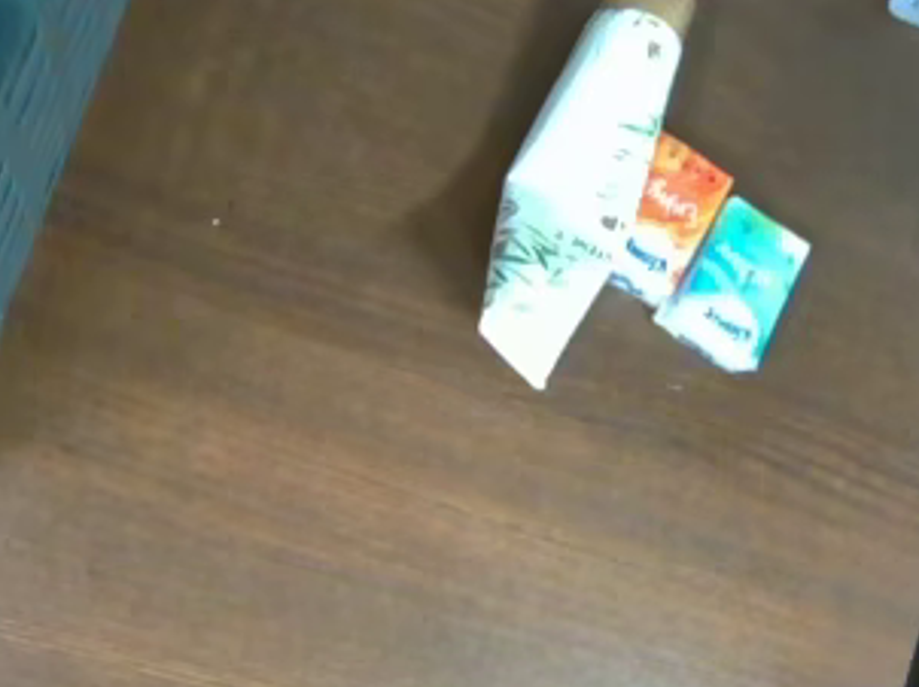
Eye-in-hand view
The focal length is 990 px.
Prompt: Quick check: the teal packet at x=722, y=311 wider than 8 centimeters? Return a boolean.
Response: false

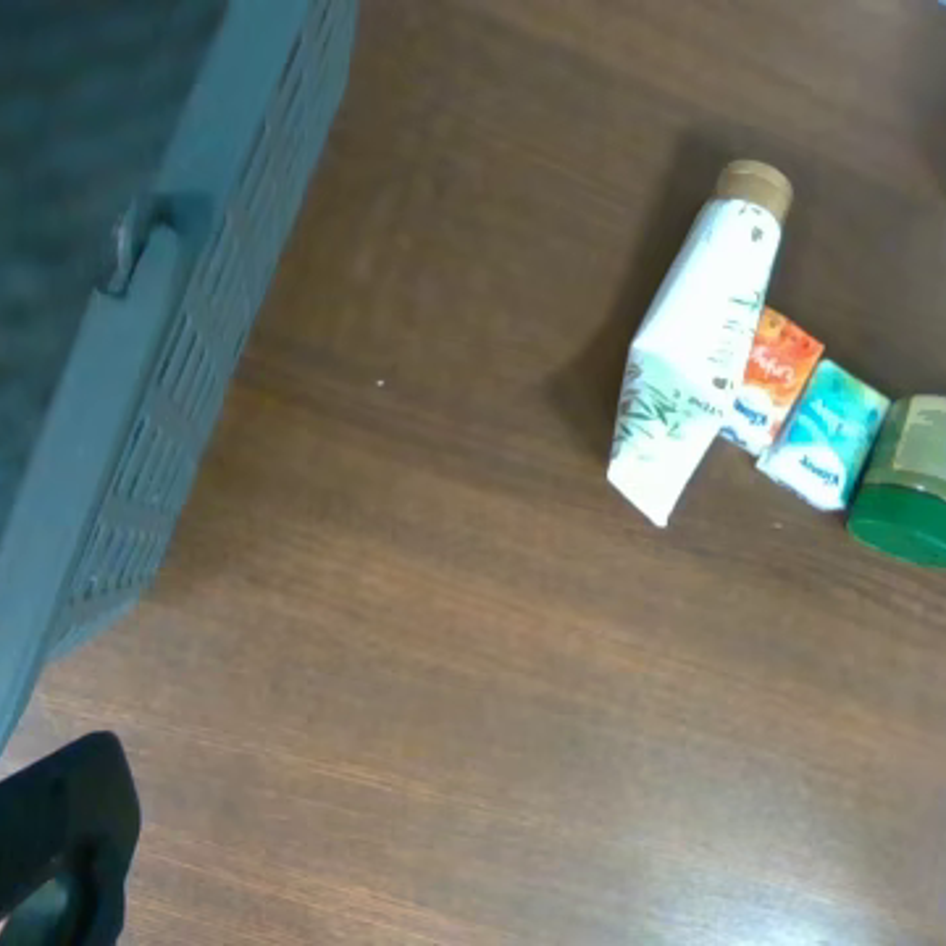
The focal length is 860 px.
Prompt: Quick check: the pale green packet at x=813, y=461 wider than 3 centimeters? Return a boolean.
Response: true

